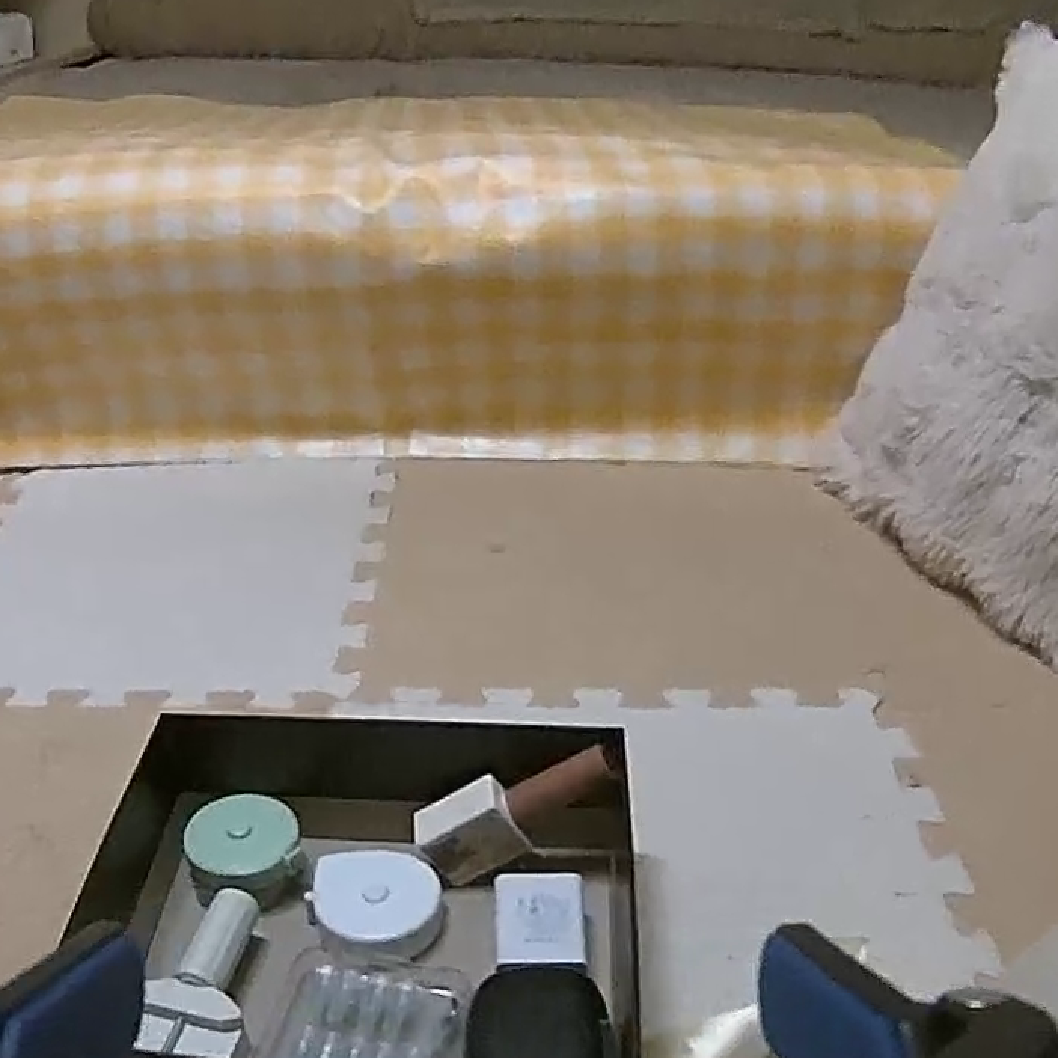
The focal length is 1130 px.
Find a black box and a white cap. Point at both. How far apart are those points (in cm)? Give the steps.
Black box: pixel (348, 775), depth ≈ 48.3 cm
White cap: pixel (374, 897), depth ≈ 44.9 cm
Gap across the image ≈ 4.9 cm
Depth gap = 48.3 - 44.9 = 3.4 cm
Distance = √(gap across the image² + depth gap²) = √(4.9² + 3.4²) = 6.0 cm
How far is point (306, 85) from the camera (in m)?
1.497
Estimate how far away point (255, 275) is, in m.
0.723
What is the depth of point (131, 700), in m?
0.595
